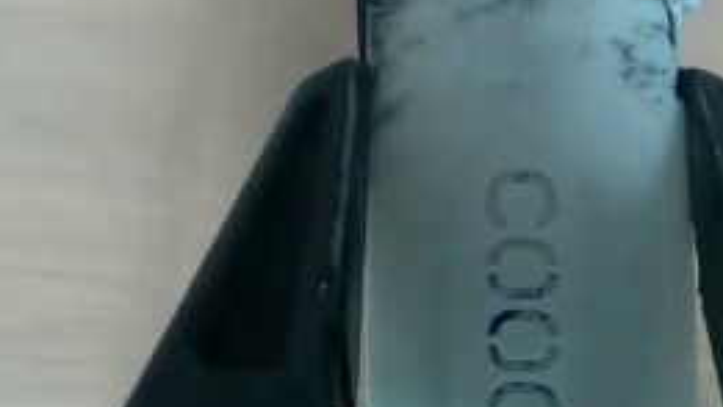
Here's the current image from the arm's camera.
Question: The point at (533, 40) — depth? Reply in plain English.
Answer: Its depth is about 5 inches.

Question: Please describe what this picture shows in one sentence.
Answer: The picture shows a pale blue, frosted-looking object bearing rounded stencil-style lettering, positioned between two black gripper fingers against a pale, light-coloured background.

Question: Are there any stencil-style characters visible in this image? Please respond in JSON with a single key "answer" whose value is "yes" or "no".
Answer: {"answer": "yes"}

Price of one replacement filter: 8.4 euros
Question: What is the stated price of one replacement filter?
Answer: The stated price of one replacement filter is 8.4 euros.

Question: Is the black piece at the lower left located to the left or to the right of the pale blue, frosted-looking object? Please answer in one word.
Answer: Left

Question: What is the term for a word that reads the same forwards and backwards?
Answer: A palindrome

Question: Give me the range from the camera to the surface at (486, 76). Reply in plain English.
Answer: Maybe 5 inches.

